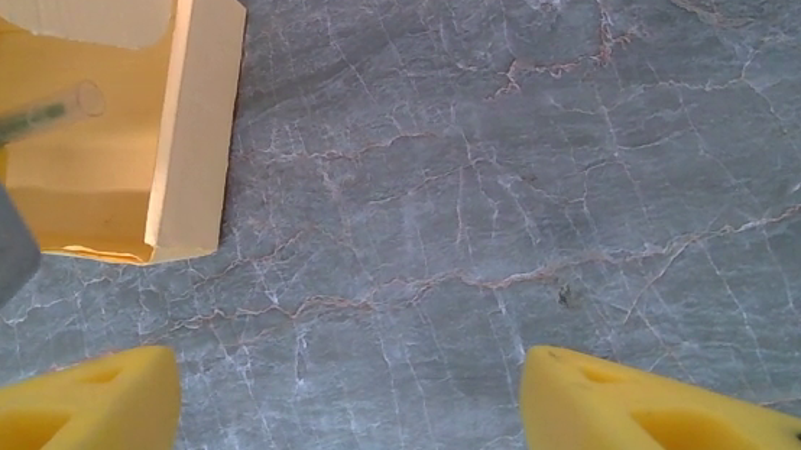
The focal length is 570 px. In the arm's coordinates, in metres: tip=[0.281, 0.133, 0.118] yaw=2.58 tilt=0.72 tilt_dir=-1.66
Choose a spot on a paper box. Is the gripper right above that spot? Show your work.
Paper box: pixel (33, 0)
Going straight down, the gripper lands at: (464, 313)
Offset right in the picture: about -0.093 m
Offset up in the picture: about 0.086 m
Picture right, in the arm's axes = (cos(yaw), sin(yaw)) = (cos(2.58), sin(2.58)) = (-0.846, 0.533)
Picture up, in the arm's axes = (-sin(yaw), cos(yaw)) = (-0.533, -0.846)
Move = offset right * picture right + offset up * picture up = -0.093 * (-0.846, 0.533) + 0.086 * (-0.533, -0.846) = (0.033, -0.122) m
Target = tip + move = (0.281, 0.133) + (0.033, -0.122) = (0.314, 0.011) m
Distance to move = sqrt(0.033^2 + (-0.122)^2) = 0.126 m
Lined up (within 0.02 m)? 0.126 >= 0.02, so no
